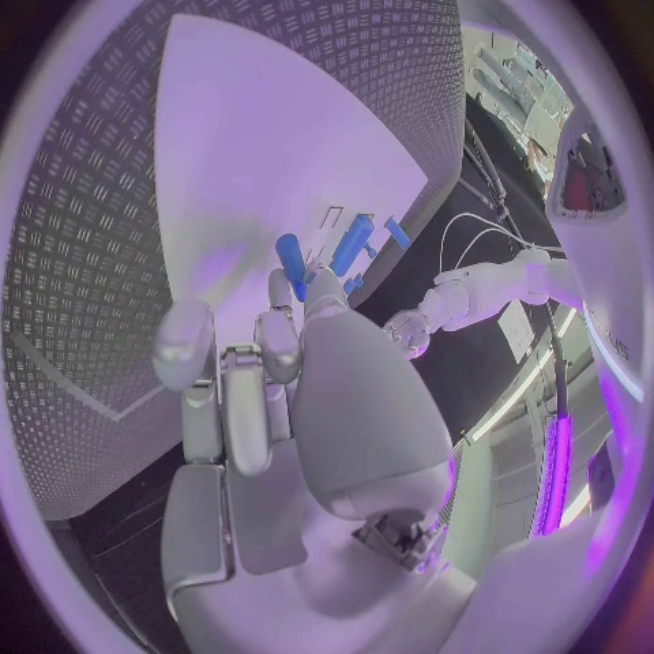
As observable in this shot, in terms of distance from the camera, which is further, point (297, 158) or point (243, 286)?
point (243, 286)

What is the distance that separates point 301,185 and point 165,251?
3.57 inches

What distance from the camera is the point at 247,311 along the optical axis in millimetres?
172

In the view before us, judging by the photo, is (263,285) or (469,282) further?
(469,282)

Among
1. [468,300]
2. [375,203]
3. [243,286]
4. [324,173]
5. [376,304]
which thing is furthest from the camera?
[376,304]

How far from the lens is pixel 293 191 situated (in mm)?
110

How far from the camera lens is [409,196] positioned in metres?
0.265

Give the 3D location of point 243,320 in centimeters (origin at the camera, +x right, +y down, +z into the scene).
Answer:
(-8.0, -0.5, 18.0)

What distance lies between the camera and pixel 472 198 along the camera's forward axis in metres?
0.523

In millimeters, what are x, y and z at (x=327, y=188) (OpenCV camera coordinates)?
(5, -87, 129)

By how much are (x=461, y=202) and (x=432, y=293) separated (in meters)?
0.515

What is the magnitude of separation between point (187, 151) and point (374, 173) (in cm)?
16.3

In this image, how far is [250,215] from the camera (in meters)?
0.101

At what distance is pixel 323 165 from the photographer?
11.0 centimetres

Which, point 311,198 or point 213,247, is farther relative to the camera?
point 311,198

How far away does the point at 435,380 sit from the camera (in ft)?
3.188

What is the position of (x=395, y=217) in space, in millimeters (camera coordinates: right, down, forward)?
(133, -155, 288)

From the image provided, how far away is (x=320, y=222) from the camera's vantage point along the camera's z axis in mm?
153

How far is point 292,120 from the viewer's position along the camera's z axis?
0.073 meters

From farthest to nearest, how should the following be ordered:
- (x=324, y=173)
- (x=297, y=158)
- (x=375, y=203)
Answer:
(x=375, y=203) > (x=324, y=173) > (x=297, y=158)

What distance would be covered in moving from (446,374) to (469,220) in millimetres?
711

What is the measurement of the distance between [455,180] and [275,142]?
2.222 ft

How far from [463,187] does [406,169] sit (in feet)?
2.085
